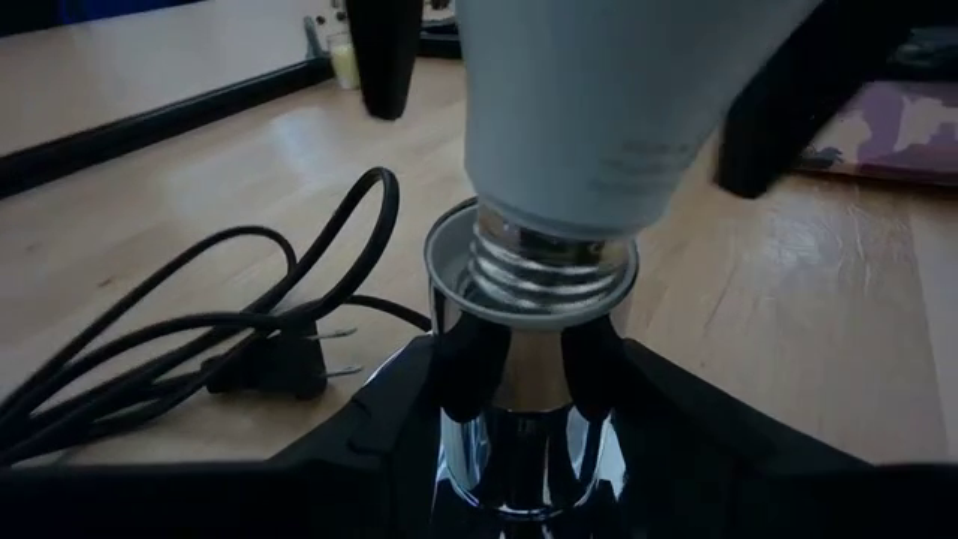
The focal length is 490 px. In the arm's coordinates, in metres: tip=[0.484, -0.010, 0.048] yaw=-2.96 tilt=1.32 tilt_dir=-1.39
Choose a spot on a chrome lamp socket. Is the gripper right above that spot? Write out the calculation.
Chrome lamp socket: at (517, 451)
Going straight down, the gripper lands at: (518, 490)
Offset right in the picture ≈ -0.003 m
Offset up in the picture ≈ -0.017 m (measured in the arm's xy plane; from this camera angle, the point appears above the landing spot)
Picture right, in the arm's axes = (cos(yaw), sin(yaw)) = (cos(-2.96), sin(-2.96)) = (-0.984, -0.181)
Picture up, in the arm's axes = (-sin(yaw), cos(yaw)) = (0.181, -0.984)
Move = offset right * picture right + offset up * picture up = -0.003 * (-0.984, -0.181) + (-0.017) * (0.181, -0.984) = (0.000, 0.017) m
New position = tip + move = (0.484, -0.010) + (0.000, 0.017) = (0.484, 0.007) m
Distance to move = sqrt(0.000^2 + 0.017^2) = 0.017 m
Lined up (within 0.02 m)? 0.017 < 0.02, so yes
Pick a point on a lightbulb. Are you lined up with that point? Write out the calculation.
Lightbulb: at (599, 105)
Going straight down, the gripper lands at: (518, 490)
Offset right in the picture ≈ 0.005 m
Offset up in the picture ≈ -0.018 m (measured in the arm's xy plane; from this camera angle, the point appears above the landing spot)
Picture right, in the arm's axes = (cos(yaw), sin(yaw)) = (cos(-2.96), sin(-2.96)) = (-0.984, -0.181)
Picture up, in the arm's axes = (-sin(yaw), cos(yaw)) = (0.181, -0.984)
Move = offset right * picture right + offset up * picture up = 0.005 * (-0.984, -0.181) + (-0.018) * (0.181, -0.984) = (-0.008, 0.017) m
New position = tip + move = (0.484, -0.010) + (-0.008, 0.017) = (0.476, 0.007) m
Distance to move = sqrt((-0.008)^2 + 0.017^2) = 0.019 m
Lined up (within 0.02 m)? 0.019 < 0.02, so yes
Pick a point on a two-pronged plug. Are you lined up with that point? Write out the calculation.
Two-pronged plug: at (286, 364)
Going straight down, the gripper lands at: (518, 490)
Offset right in the picture ≈ -0.076 m
Offset up in the picture ≈ 0.037 m
Picture right, in the arm's axes = (cos(yaw), sin(yaw)) = (cos(-2.96), sin(-2.96)) = (-0.984, -0.181)
Picture up, in the arm's axes = (-sin(yaw), cos(yaw)) = (0.181, -0.984)
Move = offset right * picture right + offset up * picture up = -0.076 * (-0.984, -0.181) + 0.037 * (0.181, -0.984) = (0.081, -0.023) m
New position = tip + move = (0.484, -0.010) + (0.081, -0.023) = (0.565, -0.033) m
Distance to move = sqrt(0.081^2 + (-0.023)^2) = 0.084 m
Lined up (within 0.02 m)? 0.084 >= 0.02, so no
